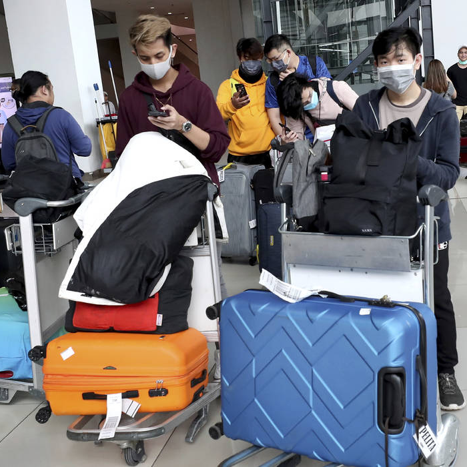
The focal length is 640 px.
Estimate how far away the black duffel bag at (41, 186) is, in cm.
258.8
